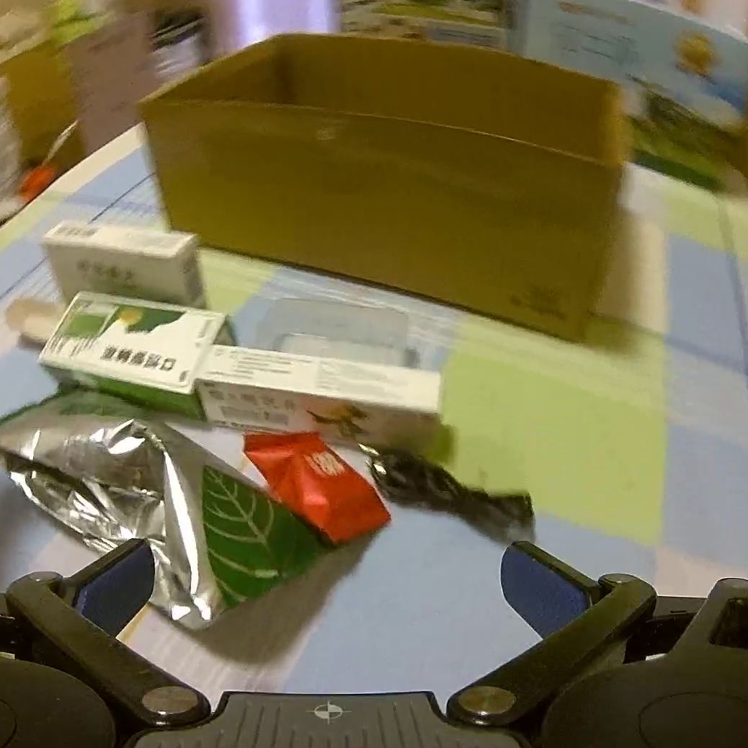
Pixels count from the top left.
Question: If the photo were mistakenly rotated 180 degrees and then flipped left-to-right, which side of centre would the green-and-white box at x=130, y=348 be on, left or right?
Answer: left

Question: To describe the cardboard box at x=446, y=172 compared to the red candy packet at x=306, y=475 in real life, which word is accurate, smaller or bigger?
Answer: bigger

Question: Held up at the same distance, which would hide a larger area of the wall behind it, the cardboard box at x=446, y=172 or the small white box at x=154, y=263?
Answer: the cardboard box

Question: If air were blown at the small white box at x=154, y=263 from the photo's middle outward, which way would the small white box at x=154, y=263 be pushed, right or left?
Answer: left

